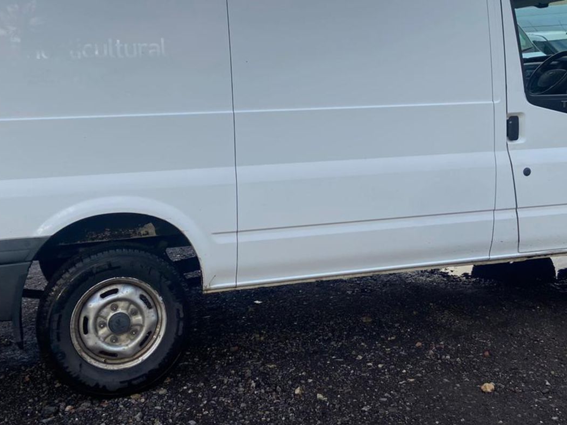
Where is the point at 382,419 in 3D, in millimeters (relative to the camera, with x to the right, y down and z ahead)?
(488, 1012, 3804)

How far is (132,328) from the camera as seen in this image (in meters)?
4.16

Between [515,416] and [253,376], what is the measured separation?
4.71 ft

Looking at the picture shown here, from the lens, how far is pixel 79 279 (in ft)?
13.2

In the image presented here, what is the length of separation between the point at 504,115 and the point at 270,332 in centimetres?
204

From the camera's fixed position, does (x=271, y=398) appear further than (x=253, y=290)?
No

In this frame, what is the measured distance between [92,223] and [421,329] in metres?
2.19

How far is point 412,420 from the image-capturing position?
378cm

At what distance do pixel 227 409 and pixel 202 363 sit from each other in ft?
2.04

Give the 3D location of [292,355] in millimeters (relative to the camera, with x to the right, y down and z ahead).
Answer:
(54, 851, 4618)

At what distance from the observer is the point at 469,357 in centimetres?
446

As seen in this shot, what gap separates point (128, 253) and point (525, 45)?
2.65 meters

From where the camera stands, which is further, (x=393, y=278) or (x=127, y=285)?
(x=393, y=278)

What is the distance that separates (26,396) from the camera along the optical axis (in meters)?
4.29

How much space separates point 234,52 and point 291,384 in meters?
1.83

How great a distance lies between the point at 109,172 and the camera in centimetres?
396

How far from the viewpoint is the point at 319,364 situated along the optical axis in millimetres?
4473

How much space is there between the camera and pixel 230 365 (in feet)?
14.8

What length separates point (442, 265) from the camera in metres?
4.62

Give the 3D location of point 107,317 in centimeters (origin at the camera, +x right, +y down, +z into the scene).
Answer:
(-93, 55, 412)

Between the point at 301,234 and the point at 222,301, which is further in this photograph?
the point at 222,301
